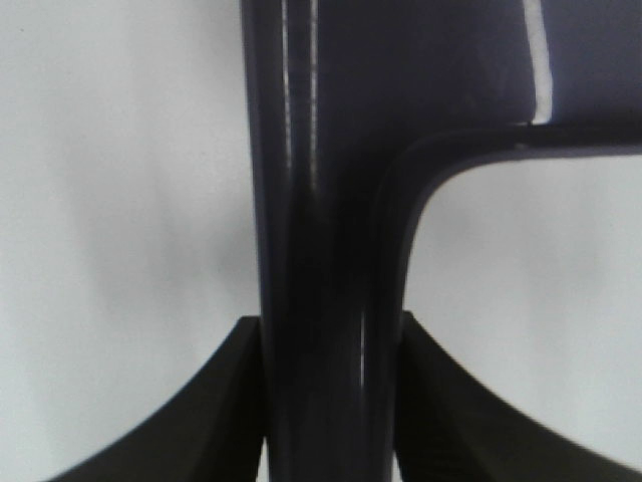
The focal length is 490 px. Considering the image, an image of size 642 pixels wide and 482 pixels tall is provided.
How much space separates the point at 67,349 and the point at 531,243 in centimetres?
16.9

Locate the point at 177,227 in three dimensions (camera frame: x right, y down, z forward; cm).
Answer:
(-4.8, 0.3, 16.8)

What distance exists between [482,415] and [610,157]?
12.6cm

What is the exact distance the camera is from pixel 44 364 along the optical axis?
0.590 feet

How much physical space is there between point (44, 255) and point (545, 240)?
172 millimetres

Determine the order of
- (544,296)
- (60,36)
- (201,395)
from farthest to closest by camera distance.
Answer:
(544,296)
(60,36)
(201,395)

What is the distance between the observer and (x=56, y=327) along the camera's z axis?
0.579 feet

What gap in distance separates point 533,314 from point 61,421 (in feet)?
0.585

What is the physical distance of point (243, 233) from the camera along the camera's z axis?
0.170 m

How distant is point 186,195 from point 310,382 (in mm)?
78

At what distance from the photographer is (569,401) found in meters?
0.191

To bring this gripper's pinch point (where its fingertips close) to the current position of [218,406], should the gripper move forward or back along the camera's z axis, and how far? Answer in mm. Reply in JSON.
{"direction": "back", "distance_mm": 42}

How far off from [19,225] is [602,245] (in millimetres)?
200

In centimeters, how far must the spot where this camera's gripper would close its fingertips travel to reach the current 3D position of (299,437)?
2.3

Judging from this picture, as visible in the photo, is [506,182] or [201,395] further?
[506,182]

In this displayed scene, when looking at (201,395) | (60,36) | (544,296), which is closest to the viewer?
(201,395)

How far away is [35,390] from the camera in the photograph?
183 mm

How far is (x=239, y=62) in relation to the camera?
15.6cm

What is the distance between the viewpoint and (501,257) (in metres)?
0.175

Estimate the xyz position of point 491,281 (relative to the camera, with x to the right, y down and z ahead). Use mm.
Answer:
(61, 22, 178)

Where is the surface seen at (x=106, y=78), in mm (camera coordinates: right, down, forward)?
(-66, -44, 156)

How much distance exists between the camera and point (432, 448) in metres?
0.085

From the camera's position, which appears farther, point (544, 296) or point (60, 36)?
point (544, 296)

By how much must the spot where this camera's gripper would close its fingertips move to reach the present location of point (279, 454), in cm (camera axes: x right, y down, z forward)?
(-1.0, 2.7, 0.3)

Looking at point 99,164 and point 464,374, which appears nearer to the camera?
point 464,374

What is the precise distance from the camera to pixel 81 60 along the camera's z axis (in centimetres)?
15.4

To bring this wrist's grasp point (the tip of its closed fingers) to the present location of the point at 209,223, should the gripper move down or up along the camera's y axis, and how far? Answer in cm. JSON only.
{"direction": "up", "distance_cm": 3.0}
